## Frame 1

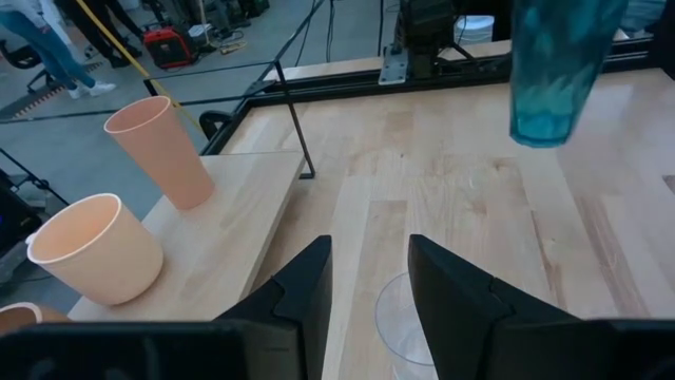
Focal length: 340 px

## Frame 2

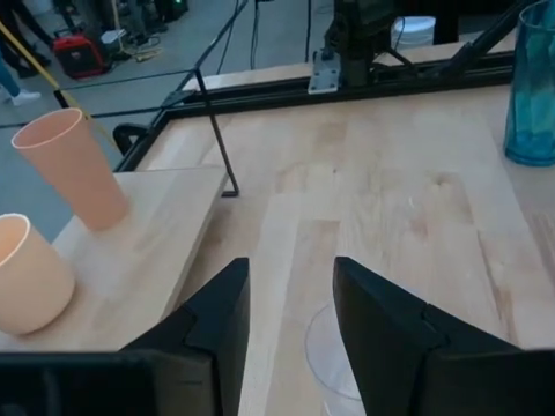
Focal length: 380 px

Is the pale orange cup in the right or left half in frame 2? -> Left
